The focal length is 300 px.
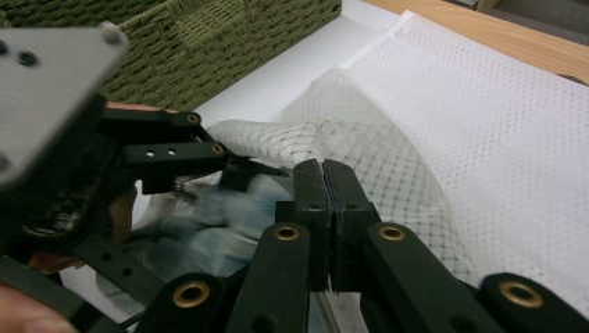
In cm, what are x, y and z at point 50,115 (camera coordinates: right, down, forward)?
(-6.5, -1.3, 8.0)

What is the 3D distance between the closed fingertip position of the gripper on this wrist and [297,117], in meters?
0.224

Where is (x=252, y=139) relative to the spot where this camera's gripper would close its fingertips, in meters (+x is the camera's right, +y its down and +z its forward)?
(-0.032, -0.021, 0.054)

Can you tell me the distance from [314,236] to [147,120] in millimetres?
119

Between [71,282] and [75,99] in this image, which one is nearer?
[75,99]

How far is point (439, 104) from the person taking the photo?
31.5cm

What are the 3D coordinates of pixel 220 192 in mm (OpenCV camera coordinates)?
(-40, 14, 163)

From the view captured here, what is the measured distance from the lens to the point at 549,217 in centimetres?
23.5

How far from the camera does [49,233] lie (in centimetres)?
11.0

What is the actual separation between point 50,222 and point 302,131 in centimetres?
11.7

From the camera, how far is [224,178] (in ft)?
0.535

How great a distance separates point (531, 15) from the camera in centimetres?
127.8

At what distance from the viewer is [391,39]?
385 mm

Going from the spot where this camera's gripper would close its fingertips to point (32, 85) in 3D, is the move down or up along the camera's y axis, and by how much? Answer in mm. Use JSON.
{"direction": "up", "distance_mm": 28}

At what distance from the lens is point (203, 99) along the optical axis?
0.369 metres

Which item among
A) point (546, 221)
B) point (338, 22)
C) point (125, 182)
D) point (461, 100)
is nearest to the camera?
point (125, 182)

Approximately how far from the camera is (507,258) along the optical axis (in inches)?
8.80

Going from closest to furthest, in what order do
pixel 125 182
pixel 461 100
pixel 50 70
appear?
pixel 50 70 < pixel 125 182 < pixel 461 100

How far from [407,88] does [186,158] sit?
270 mm

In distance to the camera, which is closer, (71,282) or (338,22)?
(71,282)

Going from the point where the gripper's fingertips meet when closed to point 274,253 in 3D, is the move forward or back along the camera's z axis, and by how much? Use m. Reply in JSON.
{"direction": "back", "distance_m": 0.048}

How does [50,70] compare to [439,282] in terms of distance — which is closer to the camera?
[439,282]

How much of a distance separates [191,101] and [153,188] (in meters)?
0.230

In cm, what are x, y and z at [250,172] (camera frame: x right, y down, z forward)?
(-2.4, 0.4, 16.5)

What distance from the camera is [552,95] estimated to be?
0.298 m

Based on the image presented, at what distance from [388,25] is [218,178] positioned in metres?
0.349
